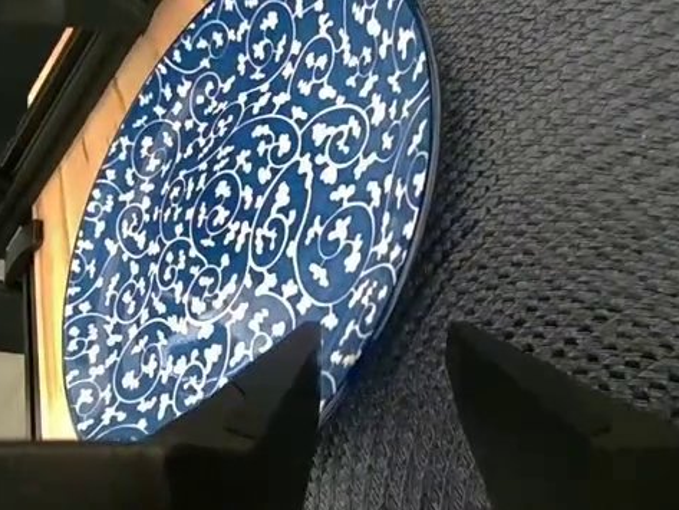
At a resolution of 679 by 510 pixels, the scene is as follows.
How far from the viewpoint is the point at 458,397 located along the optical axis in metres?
0.10

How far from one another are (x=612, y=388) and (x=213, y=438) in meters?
0.08

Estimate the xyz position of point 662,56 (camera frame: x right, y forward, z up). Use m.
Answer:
(0.075, 0.108, 0.046)

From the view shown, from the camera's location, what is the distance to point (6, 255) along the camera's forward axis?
37.3cm

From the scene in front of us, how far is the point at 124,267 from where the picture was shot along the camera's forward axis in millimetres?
231

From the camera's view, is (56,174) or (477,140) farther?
(56,174)

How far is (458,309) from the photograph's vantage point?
123 mm

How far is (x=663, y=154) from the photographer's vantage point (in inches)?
4.03

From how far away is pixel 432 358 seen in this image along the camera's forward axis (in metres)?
0.12

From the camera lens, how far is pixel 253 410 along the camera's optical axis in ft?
0.21

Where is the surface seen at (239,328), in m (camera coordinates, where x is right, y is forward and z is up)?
(-0.038, 0.174, -0.027)

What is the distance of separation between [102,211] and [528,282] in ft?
0.73

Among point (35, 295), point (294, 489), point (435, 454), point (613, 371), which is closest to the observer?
point (294, 489)

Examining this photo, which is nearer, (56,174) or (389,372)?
(389,372)

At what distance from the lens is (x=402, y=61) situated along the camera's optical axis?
5.60 inches

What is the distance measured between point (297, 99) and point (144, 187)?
0.10 m

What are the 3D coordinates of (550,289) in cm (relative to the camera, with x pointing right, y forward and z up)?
(5.0, 11.0, -0.8)

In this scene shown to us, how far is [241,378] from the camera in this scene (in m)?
0.07

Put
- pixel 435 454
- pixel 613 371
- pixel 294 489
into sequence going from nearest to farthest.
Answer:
pixel 294 489 < pixel 613 371 < pixel 435 454

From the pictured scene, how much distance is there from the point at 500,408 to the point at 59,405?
266 mm

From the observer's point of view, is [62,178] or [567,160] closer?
[567,160]

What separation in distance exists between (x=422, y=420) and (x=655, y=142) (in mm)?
86
